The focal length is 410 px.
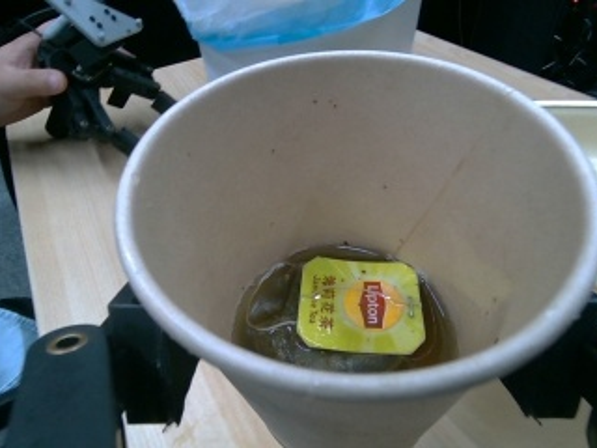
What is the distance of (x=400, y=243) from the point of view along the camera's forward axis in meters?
0.128

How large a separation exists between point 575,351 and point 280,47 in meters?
0.271

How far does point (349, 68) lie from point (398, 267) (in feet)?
0.212

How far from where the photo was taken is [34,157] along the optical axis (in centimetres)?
42.5

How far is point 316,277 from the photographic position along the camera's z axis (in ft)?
0.411

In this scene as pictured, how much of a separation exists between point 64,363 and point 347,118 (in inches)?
2.95

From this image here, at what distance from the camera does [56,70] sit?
36.0 cm

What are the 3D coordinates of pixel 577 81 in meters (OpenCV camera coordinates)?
(1.239, -0.634, 1.776)

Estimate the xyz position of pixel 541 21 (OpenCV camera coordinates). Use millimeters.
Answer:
(888, -739, 1460)

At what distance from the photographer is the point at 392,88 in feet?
0.294

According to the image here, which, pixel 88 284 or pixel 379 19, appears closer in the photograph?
pixel 379 19

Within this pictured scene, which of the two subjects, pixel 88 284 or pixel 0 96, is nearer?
pixel 88 284

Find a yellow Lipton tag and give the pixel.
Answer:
(360, 305)

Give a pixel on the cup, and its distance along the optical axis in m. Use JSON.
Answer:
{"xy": [355, 234], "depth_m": 0.136}

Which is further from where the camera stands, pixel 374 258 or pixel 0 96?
pixel 0 96

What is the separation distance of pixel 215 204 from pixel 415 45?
60.2 cm

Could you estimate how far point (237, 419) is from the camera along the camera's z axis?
0.730 ft

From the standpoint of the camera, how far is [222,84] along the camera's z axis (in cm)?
8.2

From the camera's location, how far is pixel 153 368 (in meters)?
0.071
